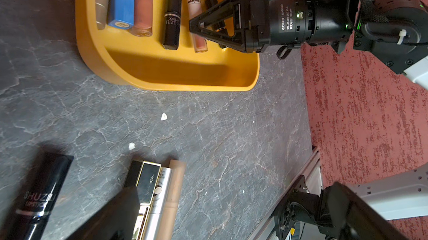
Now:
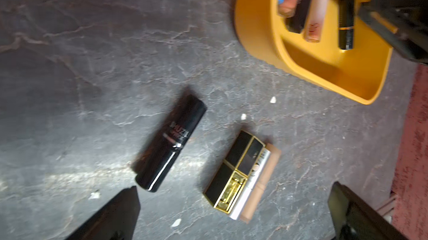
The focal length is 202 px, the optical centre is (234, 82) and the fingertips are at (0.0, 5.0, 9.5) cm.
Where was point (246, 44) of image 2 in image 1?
[103, 76]
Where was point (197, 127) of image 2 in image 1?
[66, 183]
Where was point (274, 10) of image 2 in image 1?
[98, 42]
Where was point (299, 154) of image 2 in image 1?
[212, 154]
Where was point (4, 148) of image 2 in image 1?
out of view
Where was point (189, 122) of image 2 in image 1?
[49, 184]
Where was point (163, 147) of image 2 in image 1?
[18, 226]
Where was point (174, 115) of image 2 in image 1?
[27, 182]
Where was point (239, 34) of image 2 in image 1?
[91, 69]
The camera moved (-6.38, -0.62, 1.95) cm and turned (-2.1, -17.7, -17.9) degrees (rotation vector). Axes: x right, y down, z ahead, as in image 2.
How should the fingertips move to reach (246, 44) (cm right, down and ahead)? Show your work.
Match in image 1: (103, 76)
Lens distortion: small
Without the rotation = (103, 76) rotated by (2.1, 17.7, 17.9) degrees = (186, 44)
Parallax in x = 186 - 246 = -60 px
Pixels from centre = 186 - 234 = -48 px
Depth = (focal length * move right - pixels from centre * move ahead) / parallax = (202 * (-6.38) - (-48) * 1.95) / (-60) = (-1288.76 - (-93.6)) / (-60) = -1195.16 / (-60) = 19.9 cm
Right of the camera: about 1.2 cm
Down from the camera: about -3.6 cm
Offset = (right, down, depth) - fingertips = (1.2, -3.6, 19.9) - (0.0, 5.0, 9.5) = (1.2, -8.6, 10.4) cm
Between the fingers? no
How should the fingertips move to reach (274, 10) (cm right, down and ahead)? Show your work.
Match in image 1: (98, 42)
Lens distortion: small
Without the rotation = (98, 42) rotated by (2.1, 17.7, 17.9) degrees = (190, 14)
Parallax in x = 190 - 274 = -84 px
Pixels from centre = 190 - 234 = -44 px
Depth = (focal length * move right - pixels from centre * move ahead) / parallax = (202 * (-6.38) - (-44) * 1.95) / (-84) = (-1288.76 - (-85.8)) / (-84) = -1202.96 / (-84) = 14.3 cm
Right of the camera: about 2.8 cm
Down from the camera: about -4.8 cm
Offset = (right, down, depth) - fingertips = (2.8, -4.8, 14.3) - (0.0, 5.0, 9.5) = (2.8, -9.8, 4.8) cm
Between the fingers? no
